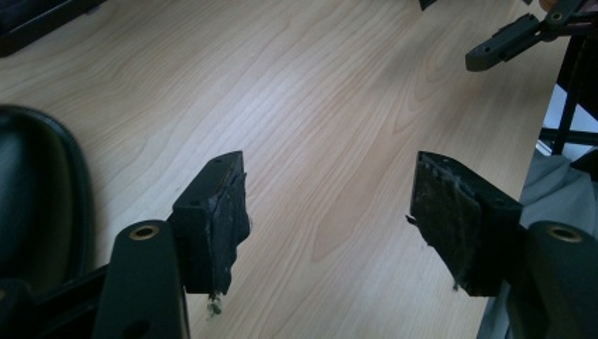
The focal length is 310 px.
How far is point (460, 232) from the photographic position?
78 millimetres

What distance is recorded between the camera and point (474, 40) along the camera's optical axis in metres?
0.336

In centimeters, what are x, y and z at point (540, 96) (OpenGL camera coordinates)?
(26.9, 8.1, -33.7)

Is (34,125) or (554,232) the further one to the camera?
(34,125)

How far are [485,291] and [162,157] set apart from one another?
18.0 centimetres

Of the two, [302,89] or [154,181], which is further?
[302,89]

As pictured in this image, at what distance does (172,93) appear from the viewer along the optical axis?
8.22 inches

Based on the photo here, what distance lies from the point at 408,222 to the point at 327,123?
0.096 m

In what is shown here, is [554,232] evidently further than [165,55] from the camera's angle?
No

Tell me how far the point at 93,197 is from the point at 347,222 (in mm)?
158

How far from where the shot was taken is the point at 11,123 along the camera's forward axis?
165 mm

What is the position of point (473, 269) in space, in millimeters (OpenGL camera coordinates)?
(42, -24, -74)

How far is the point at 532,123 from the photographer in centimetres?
31.6

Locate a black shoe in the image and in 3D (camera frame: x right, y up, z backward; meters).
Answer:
(35, 197), at (-0.134, -0.014, -0.155)

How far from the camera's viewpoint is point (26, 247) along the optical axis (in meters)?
0.141

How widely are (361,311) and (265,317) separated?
63 mm

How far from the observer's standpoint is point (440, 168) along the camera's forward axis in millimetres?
88

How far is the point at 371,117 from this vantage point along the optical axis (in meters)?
0.254
